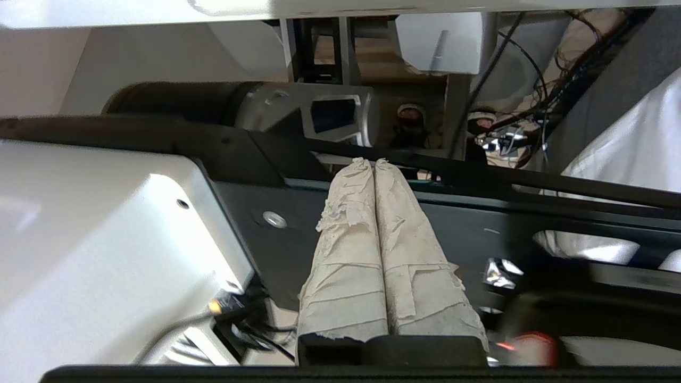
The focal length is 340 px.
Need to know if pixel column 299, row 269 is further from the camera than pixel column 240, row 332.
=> No
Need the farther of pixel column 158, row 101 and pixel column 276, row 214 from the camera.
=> Pixel column 158, row 101
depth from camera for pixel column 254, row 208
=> 20.5 centimeters
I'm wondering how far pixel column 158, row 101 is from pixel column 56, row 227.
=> 16.9 centimeters
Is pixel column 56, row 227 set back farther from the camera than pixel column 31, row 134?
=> No
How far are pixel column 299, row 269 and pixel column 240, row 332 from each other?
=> 14.7 centimeters
